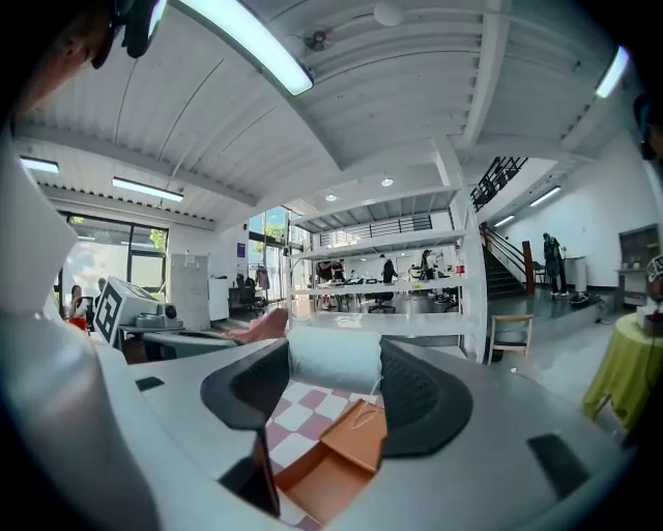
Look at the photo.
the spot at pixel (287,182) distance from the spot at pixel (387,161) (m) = 1.73
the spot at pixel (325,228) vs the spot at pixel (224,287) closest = spot at pixel (325,228)
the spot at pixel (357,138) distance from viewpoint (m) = 1.73
